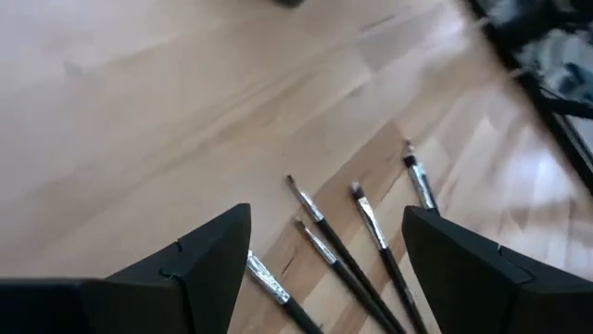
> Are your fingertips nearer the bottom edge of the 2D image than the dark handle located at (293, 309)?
No.
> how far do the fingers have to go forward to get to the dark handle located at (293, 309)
That'd be 1.6 in.
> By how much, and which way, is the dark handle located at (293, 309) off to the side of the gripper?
It's 0.5 in to the left.
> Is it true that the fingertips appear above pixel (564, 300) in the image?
Yes.
